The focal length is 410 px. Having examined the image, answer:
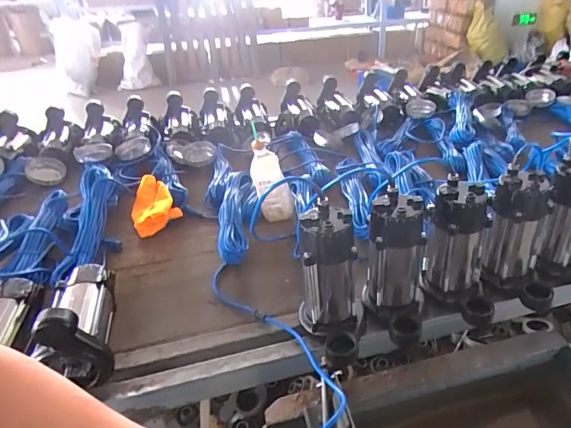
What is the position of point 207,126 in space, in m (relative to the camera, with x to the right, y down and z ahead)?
(-0.266, -0.299, 1.441)

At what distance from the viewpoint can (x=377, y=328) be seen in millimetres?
743

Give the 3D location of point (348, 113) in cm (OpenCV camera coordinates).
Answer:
(22.3, -35.5, 143.5)

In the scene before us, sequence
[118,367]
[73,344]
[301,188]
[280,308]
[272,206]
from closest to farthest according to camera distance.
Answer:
[73,344]
[118,367]
[280,308]
[272,206]
[301,188]

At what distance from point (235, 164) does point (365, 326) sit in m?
0.791

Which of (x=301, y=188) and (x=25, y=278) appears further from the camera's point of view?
(x=301, y=188)

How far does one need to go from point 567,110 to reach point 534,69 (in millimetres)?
356

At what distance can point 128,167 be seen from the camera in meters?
1.247

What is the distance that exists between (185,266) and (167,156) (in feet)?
1.504

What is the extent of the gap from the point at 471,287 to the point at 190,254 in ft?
1.988

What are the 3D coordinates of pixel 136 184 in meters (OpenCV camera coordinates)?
(-0.404, -0.082, 1.163)

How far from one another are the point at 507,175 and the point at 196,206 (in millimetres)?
738

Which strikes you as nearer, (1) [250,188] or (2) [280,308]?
(2) [280,308]

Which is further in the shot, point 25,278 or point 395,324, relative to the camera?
point 25,278

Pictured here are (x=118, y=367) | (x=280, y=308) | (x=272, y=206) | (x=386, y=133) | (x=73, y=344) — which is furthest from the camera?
(x=386, y=133)

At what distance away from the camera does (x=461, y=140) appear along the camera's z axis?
123.8 centimetres

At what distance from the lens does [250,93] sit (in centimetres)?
145.5

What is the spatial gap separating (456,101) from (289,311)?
101.2 cm

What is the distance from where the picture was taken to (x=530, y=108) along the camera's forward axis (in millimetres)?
1382

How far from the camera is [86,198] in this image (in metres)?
1.017

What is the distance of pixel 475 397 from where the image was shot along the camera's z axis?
684 mm

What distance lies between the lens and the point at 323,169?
1.152 meters

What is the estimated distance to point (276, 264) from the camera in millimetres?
877
